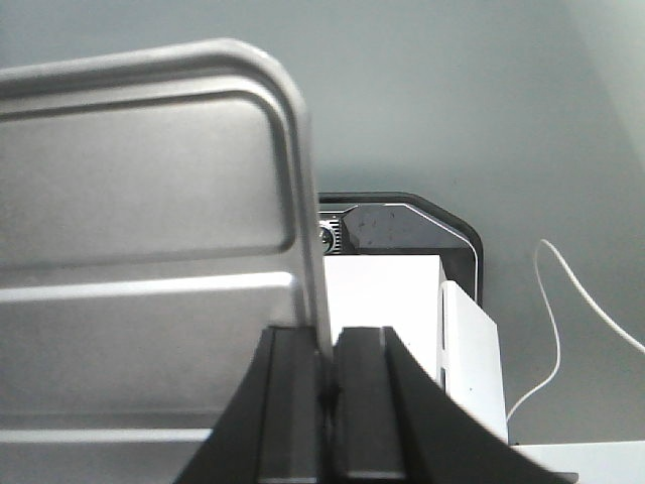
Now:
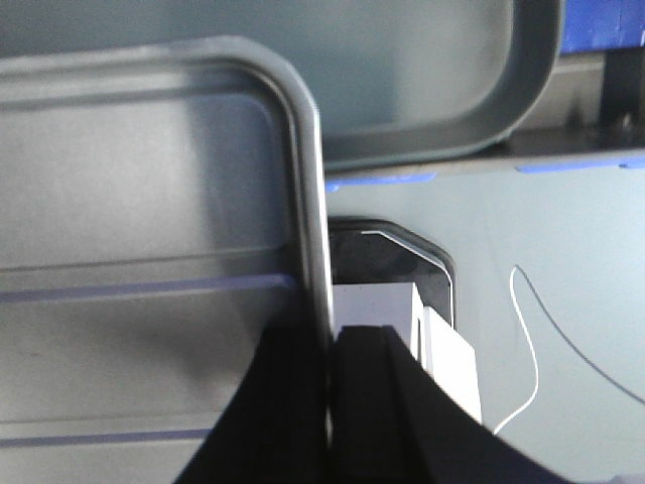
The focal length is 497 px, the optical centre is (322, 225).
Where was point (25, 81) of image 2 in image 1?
[122, 107]
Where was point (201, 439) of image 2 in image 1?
hidden
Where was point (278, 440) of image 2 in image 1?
on the gripper
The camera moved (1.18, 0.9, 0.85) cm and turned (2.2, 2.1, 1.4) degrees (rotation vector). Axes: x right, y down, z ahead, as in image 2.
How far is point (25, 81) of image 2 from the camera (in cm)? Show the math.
Same point in image 1: (122, 107)
Lens distortion: small
Without the rotation = (122, 107) rotated by (-2.2, -2.1, -1.4) degrees = (100, 130)
Parallax in x = 100 - 25 = 75 px
Pixels from centre = 100 - 322 = -222 px
Depth = (focal length * move right - pixels from centre * move ahead) / parallax = (497 * 1.18 - (-222) * 0.85) / 75 = (586.46 - (-188.7)) / 75 = 775.16 / 75 = 10.3 cm
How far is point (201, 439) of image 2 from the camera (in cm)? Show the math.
Same point in image 1: hidden, so can't triangulate
Depth by eye ≈ 12.7 cm
